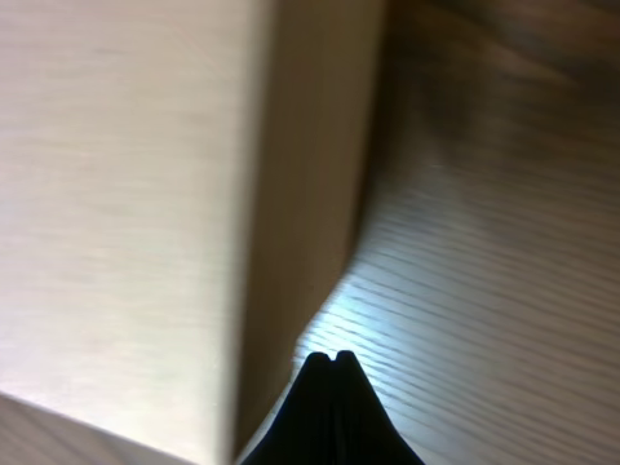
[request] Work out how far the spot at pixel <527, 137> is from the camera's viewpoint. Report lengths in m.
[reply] Approximately 0.14 metres.
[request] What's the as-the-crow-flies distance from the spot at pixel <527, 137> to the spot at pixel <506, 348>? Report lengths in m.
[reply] Close to 0.08 metres.
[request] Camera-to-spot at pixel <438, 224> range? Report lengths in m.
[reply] It's about 0.15 metres away.
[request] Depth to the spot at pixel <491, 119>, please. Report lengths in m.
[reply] About 0.14 metres from the camera.
